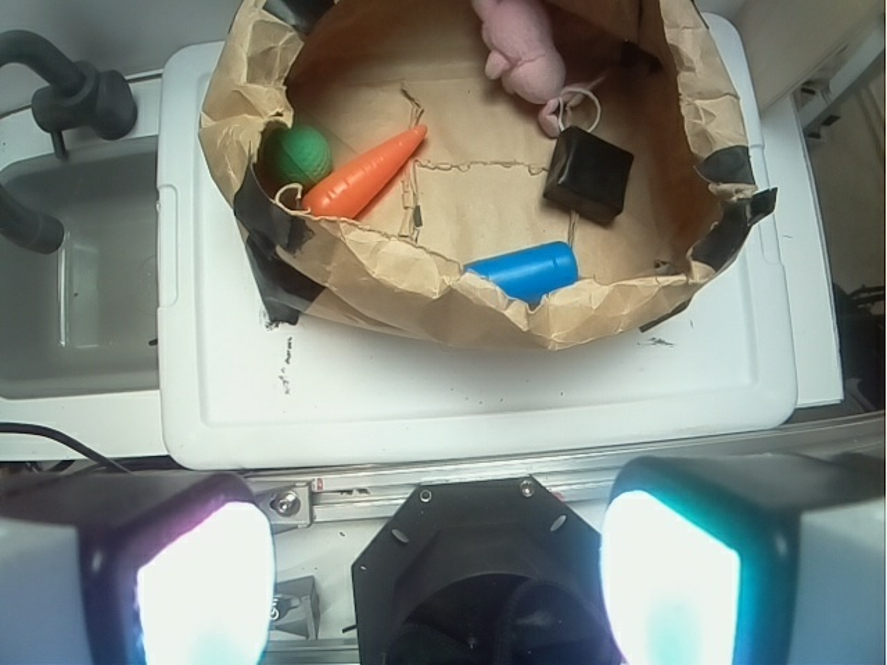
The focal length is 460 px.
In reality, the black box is 49 mm wide.
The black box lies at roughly 270 mm from the camera.
